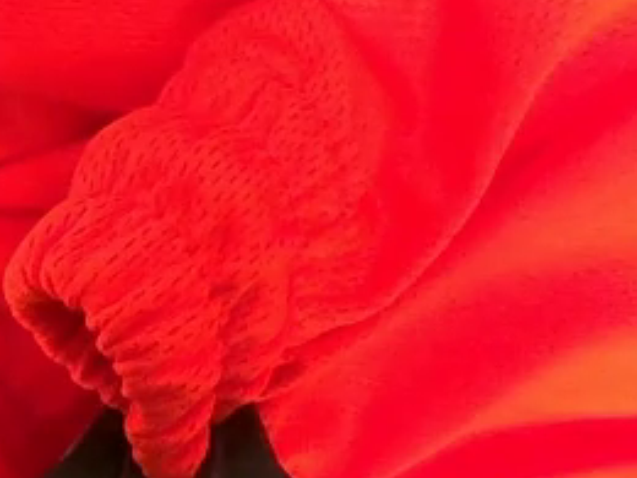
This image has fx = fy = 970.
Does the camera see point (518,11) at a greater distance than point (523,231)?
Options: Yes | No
No
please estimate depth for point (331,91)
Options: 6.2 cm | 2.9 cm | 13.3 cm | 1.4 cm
13.3 cm
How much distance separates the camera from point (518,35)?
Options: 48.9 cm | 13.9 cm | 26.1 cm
13.9 cm
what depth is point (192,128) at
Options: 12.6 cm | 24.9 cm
12.6 cm
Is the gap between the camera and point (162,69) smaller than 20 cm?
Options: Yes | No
Yes
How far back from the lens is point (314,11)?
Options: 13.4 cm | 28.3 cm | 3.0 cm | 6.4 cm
13.4 cm
